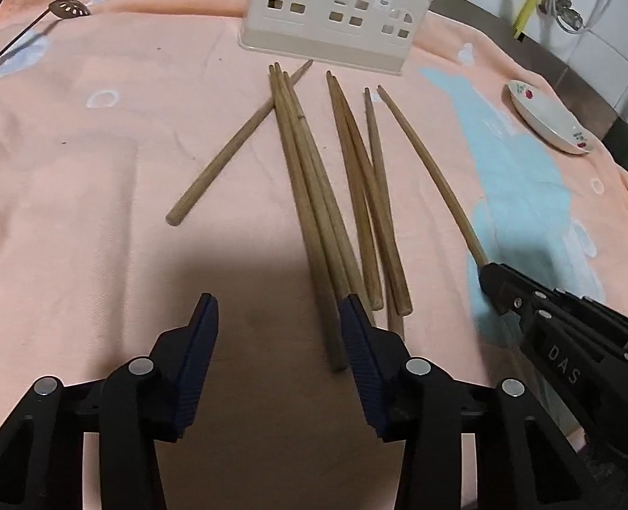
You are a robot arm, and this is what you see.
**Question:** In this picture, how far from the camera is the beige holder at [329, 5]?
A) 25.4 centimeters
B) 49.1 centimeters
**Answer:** A

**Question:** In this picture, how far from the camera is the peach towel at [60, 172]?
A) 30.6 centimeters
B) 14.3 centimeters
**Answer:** B

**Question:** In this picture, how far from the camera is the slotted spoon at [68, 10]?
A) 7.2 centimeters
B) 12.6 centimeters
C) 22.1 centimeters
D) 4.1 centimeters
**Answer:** C

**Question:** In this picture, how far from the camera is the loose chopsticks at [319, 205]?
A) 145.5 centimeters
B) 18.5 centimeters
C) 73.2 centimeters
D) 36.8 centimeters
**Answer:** B

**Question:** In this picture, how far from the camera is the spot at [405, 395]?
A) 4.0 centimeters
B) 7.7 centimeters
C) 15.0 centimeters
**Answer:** B

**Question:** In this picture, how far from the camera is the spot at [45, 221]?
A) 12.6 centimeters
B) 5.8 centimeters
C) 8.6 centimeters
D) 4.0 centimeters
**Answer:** A

